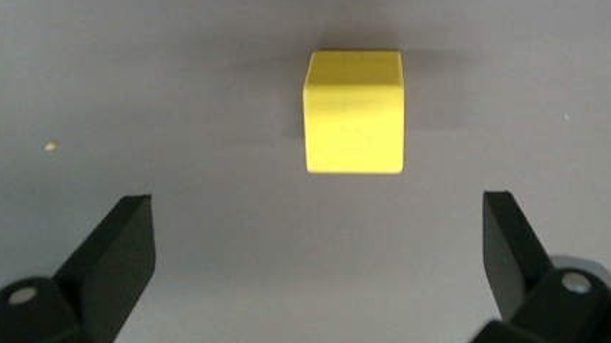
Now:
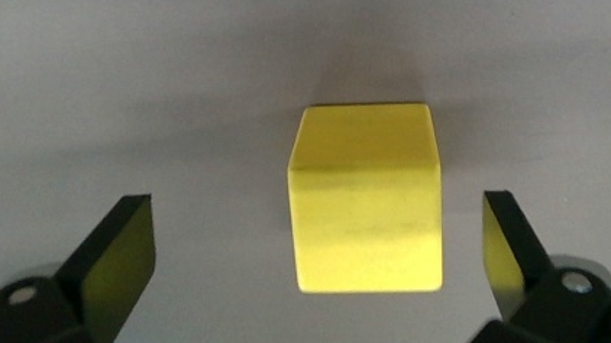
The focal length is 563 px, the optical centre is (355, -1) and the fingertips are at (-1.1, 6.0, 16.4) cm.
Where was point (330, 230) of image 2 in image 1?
[330, 131]
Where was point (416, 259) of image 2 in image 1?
[385, 151]
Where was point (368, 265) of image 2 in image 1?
[354, 155]
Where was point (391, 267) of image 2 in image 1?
[369, 156]
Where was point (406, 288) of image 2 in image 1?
[379, 171]
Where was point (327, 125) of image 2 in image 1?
[328, 62]
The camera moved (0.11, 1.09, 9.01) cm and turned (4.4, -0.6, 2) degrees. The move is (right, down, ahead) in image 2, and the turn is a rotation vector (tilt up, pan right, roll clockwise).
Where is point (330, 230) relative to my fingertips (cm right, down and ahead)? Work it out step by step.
Same point in image 1: (330, 131)
Lens distortion: small
With the camera's turn undone = (330, 131) rotated by (-4.4, 0.6, -2) degrees = (341, 178)
Shift in y = 178 - 230 = -52 px
Pixels from centre = 178 - (-1) = 179 px
Depth = (focal length * move down - pixels from centre * move ahead) / shift = (563 * 1.09 - 179 * 9.01) / (-52) = (613.67 - 1612.79) / (-52) = -999.12 / (-52) = 19.2 cm
Right of the camera = (x - centre x) * depth / focal length = (330 - 355) * 19.2 / 563 = -0.9 cm
Down from the camera = (y - centre y) * depth / focal length = (230 - (-1)) * 19.2 / 563 = 7.9 cm
Offset = (right, down, depth) - fingertips = (-0.9, 7.9, 19.2) - (-1.1, 6.0, 16.4) = (0.2, 1.9, 2.8) cm
Between the fingers? no
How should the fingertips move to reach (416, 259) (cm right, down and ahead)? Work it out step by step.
Same point in image 1: (385, 151)
Lens distortion: small
With the camera's turn undone = (385, 151) rotated by (-4.4, 0.6, -2) degrees = (398, 197)
Shift in y = 197 - 259 = -62 px
Pixels from centre = 197 - (-1) = 198 px
Depth = (focal length * move down - pixels from centre * move ahead) / shift = (563 * 1.09 - 198 * 9.01) / (-62) = (613.67 - 1783.98) / (-62) = -1170.31 / (-62) = 18.9 cm
Right of the camera = (x - centre x) * depth / focal length = (416 - 355) * 18.9 / 563 = 2.0 cm
Down from the camera = (y - centre y) * depth / focal length = (259 - (-1)) * 18.9 / 563 = 8.7 cm
Offset = (right, down, depth) - fingertips = (2.0, 8.7, 18.9) - (-1.1, 6.0, 16.4) = (3.1, 2.7, 2.5) cm
Between the fingers? no
